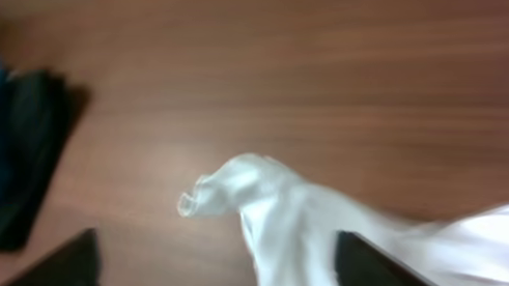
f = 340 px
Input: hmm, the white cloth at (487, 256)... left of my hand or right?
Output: right
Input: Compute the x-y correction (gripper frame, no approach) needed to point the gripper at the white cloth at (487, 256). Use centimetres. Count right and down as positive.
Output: (18.2, 11.0)
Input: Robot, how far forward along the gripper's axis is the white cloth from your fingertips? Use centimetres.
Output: 10.2
